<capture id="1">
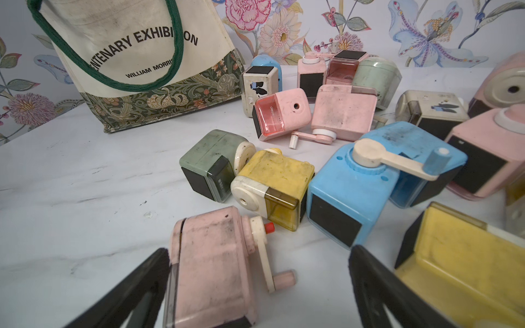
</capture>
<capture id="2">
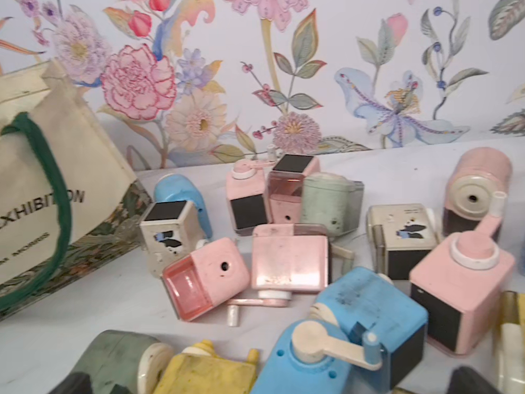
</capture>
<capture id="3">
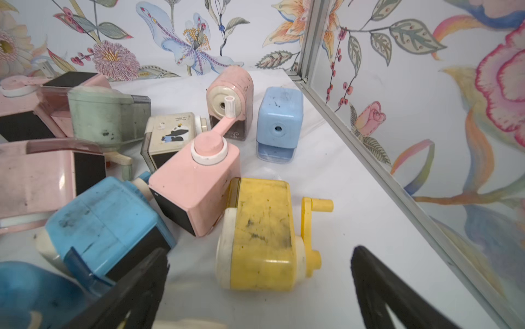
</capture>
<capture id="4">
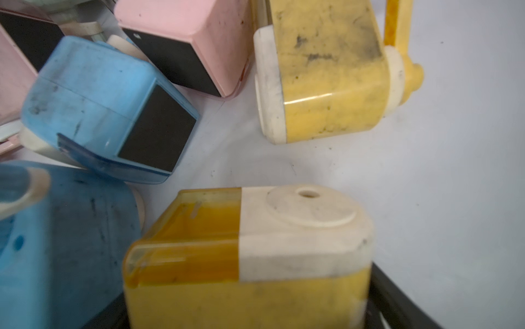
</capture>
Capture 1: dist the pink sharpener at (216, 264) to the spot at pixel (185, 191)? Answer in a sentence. In the real scene, the pink sharpener at (216, 264) and the spot at pixel (185, 191) are separated by 14.7 cm, point to point.
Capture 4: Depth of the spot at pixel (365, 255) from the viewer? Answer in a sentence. The estimated depth of the spot at pixel (365, 255) from the camera is 5.5 cm.
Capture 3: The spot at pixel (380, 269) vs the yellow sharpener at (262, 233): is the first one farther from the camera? nope
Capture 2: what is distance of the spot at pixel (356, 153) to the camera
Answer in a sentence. In camera coordinates, the spot at pixel (356, 153) has a depth of 61.1 cm.
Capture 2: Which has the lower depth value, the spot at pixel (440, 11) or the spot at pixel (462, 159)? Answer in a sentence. Of the two, the spot at pixel (440, 11) and the spot at pixel (462, 159), the one nearest the camera is the spot at pixel (462, 159).
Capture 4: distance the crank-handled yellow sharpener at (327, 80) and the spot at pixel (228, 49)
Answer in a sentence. A string stretched from the crank-handled yellow sharpener at (327, 80) to the spot at pixel (228, 49) would measure 5.7 cm.
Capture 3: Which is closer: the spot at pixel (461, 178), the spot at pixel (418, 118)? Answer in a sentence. In the depth comparison of the spot at pixel (461, 178) and the spot at pixel (418, 118), the closer one is the spot at pixel (461, 178).
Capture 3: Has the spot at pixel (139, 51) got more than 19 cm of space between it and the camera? yep
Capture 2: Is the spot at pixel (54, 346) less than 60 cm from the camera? yep
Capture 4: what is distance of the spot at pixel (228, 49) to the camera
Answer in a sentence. The spot at pixel (228, 49) lies at roughly 10.2 cm from the camera.
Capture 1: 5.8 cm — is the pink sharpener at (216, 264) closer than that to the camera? nope
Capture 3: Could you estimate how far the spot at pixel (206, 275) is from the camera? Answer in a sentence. The spot at pixel (206, 275) appears at a camera distance of 16.2 cm.
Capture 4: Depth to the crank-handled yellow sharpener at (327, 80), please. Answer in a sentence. The depth of the crank-handled yellow sharpener at (327, 80) is 8.2 cm.
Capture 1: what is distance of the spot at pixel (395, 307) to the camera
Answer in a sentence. The z-distance from the camera to the spot at pixel (395, 307) is 6.5 cm.
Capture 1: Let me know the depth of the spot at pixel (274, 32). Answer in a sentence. The scene depth at the spot at pixel (274, 32) is 55.4 cm.
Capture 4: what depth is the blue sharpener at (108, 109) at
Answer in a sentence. Relative to the camera, the blue sharpener at (108, 109) sits at a depth of 8.4 cm.
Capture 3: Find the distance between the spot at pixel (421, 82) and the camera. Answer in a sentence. The spot at pixel (421, 82) appears at a camera distance of 25.3 cm.
